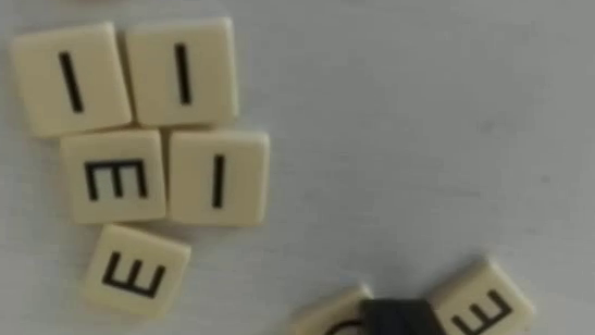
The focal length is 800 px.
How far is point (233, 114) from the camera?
14.6cm

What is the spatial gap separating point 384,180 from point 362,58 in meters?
0.025

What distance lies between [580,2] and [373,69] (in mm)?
38

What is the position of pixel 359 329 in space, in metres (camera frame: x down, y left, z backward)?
(0.035, -0.013, -0.168)

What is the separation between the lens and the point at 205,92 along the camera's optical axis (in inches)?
5.66

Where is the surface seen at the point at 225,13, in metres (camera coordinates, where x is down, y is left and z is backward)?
(-0.027, 0.013, -0.143)

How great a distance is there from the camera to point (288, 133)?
15.3 centimetres

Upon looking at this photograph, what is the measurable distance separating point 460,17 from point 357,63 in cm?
2.0

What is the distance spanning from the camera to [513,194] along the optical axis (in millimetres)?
164

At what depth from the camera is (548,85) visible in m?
0.155

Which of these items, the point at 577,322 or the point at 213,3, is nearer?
the point at 213,3

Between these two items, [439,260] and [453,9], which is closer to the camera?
[453,9]

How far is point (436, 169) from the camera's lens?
0.160 m

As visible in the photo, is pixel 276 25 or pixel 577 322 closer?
pixel 276 25

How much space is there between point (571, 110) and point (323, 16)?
5.2cm

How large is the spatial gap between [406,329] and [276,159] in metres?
0.041

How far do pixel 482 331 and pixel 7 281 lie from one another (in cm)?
10.1

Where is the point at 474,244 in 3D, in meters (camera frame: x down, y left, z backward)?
(0.016, -0.037, -0.168)

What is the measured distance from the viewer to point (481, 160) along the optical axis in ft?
0.525

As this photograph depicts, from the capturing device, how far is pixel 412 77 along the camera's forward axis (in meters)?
0.151

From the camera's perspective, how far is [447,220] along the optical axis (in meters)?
0.165
